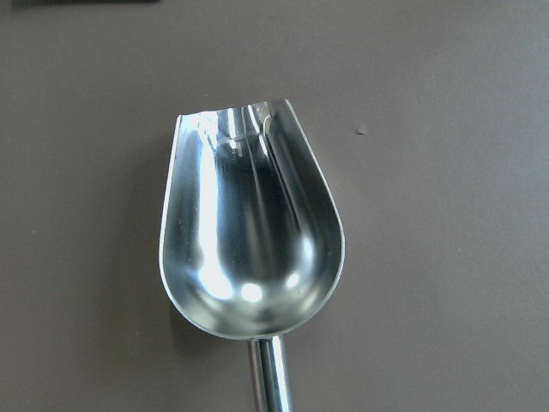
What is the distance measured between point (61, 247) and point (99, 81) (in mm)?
115

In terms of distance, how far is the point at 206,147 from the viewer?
25.0cm

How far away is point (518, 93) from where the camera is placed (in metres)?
0.260

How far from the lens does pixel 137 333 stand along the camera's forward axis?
244mm

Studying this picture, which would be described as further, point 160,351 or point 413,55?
point 413,55

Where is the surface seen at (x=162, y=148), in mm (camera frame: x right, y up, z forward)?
(-75, 37, 263)

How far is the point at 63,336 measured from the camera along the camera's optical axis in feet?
0.803

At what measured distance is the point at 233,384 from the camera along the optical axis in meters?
0.236

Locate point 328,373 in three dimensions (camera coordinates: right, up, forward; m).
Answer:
(0.032, -0.100, 0.235)

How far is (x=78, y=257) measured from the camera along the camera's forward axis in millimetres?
253

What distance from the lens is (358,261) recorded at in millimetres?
246

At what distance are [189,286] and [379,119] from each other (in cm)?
15.9

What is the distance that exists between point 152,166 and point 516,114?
241 millimetres

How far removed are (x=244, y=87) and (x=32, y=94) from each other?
0.483 feet

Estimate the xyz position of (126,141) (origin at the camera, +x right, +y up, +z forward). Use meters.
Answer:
(-0.100, 0.042, 0.265)

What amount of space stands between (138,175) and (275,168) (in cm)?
9.1

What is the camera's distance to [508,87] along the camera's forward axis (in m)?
0.261

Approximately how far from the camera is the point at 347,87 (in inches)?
10.45

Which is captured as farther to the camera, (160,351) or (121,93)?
(121,93)

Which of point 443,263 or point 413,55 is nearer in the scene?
point 443,263

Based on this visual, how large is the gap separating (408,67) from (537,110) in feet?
0.286
